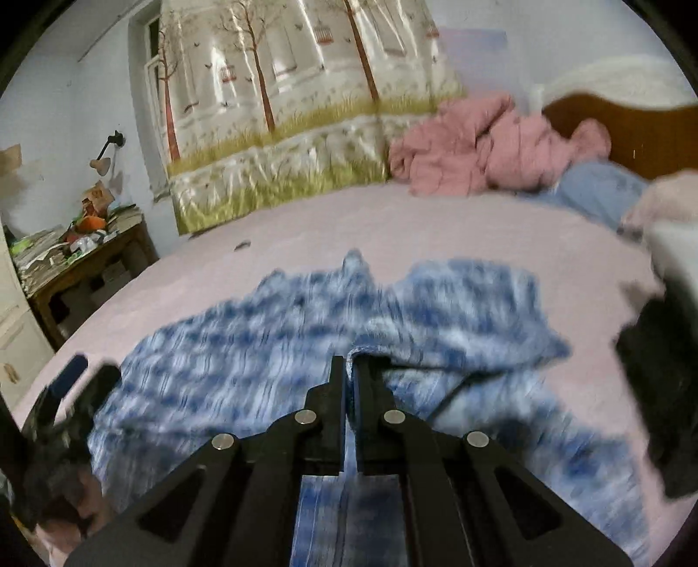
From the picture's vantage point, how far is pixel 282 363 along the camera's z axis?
276 millimetres

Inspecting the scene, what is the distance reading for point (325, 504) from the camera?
12.3 centimetres

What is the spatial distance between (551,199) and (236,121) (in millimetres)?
1327

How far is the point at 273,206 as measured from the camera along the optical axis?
1231 millimetres

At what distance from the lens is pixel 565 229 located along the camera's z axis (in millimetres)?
399

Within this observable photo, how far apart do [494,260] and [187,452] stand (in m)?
0.46

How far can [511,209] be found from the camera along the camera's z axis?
1.817 feet

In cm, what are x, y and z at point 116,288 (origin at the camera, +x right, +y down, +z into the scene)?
(-152.3, -4.5, 129.0)

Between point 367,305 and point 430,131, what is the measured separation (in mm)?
871

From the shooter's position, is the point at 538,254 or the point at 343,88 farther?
the point at 343,88

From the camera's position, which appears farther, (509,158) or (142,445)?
(509,158)

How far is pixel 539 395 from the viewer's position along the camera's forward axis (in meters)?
0.16

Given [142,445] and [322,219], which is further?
[322,219]

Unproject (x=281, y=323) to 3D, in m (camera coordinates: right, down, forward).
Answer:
(-0.089, 0.039, 0.355)

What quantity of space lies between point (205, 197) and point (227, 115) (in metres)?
0.43

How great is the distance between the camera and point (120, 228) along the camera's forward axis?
1148mm

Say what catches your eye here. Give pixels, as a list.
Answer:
- headboard (632,130)

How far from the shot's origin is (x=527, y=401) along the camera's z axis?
0.515ft
